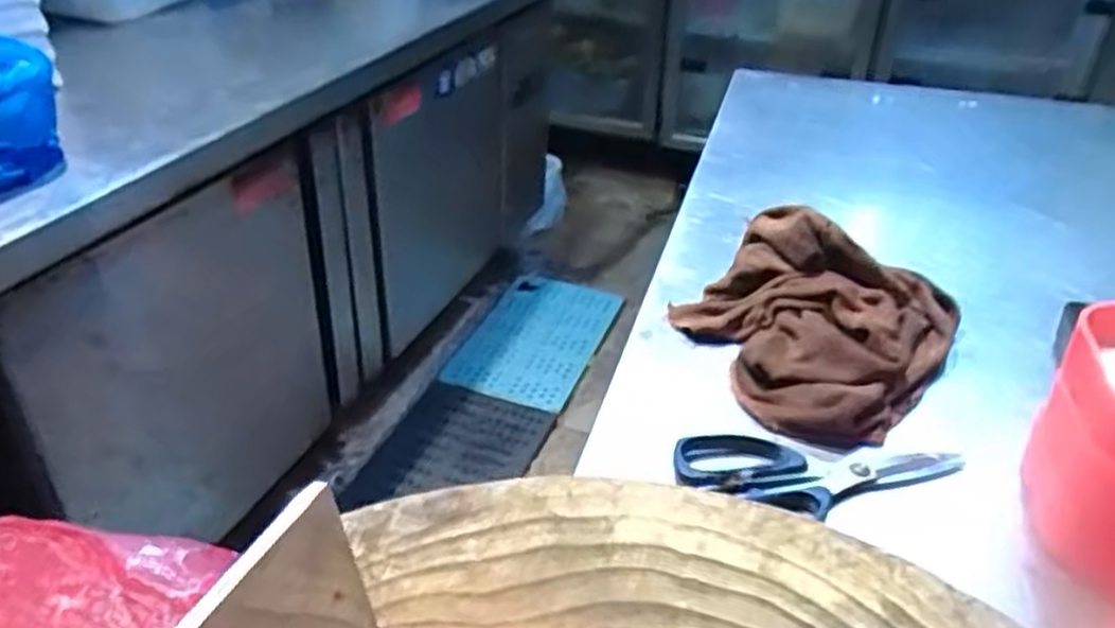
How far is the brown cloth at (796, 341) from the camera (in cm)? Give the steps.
Edges: (736, 248), (913, 409)
Physical size ≈ 17.5 cm
Apparent size = √((913 - 736)² + (409 - 248)²) = 239 px
Focal length ≈ 810 px
Distance from the camera = focal length · physical size / apparent size = 810 · 17.5 / 239 = 59.3 cm
